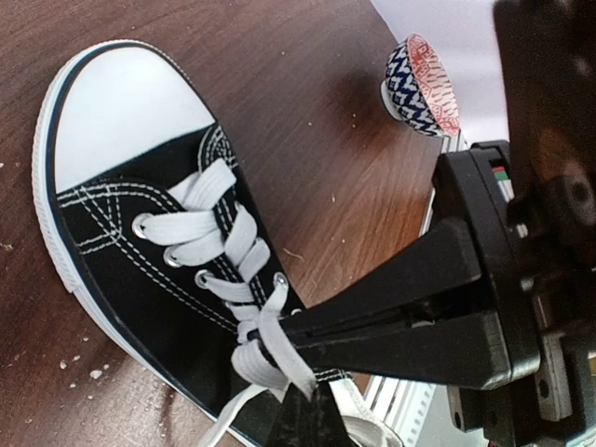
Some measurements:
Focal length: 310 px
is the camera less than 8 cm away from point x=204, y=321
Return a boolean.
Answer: false
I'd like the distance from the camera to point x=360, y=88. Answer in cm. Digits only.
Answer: 27.6
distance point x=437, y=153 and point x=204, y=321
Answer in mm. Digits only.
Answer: 375
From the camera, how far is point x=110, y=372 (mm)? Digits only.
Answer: 112
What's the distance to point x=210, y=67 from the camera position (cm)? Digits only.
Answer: 16.5
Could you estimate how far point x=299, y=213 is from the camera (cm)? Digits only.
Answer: 20.3
